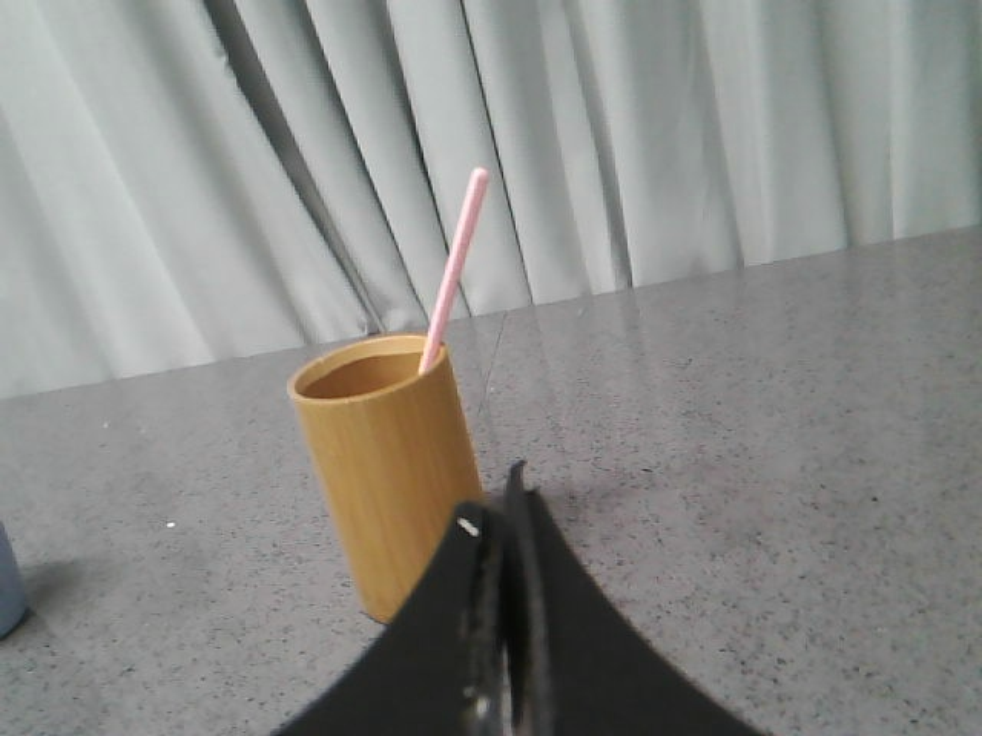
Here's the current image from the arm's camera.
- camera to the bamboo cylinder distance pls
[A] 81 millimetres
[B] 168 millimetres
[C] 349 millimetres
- C
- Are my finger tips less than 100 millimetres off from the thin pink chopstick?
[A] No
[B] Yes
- A
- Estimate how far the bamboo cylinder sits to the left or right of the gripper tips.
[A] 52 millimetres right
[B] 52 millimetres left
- B
